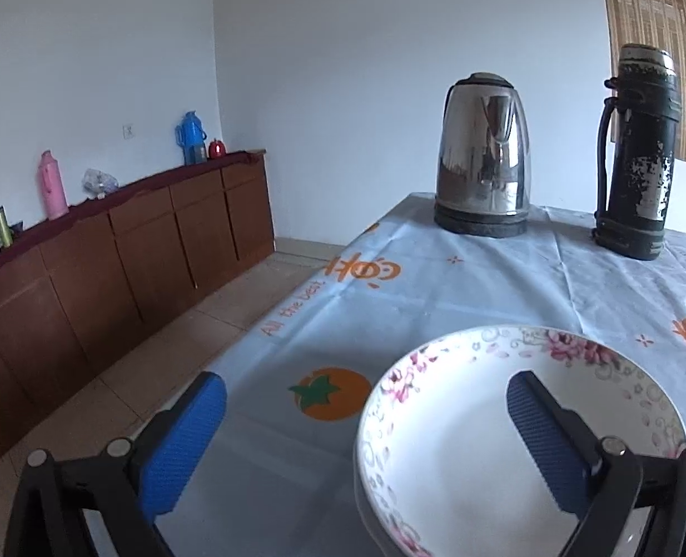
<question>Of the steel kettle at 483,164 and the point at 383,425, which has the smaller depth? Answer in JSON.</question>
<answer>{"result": "point at 383,425"}</answer>
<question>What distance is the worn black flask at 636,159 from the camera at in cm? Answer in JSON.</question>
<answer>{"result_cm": 32.7}</answer>
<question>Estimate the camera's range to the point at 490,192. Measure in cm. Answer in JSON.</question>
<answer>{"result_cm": 45.7}</answer>
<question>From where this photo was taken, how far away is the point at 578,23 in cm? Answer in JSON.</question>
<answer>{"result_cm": 99.4}</answer>
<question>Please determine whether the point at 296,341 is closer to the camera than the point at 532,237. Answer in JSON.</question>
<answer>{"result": true}</answer>
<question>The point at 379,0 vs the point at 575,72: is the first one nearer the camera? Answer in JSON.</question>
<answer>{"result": false}</answer>
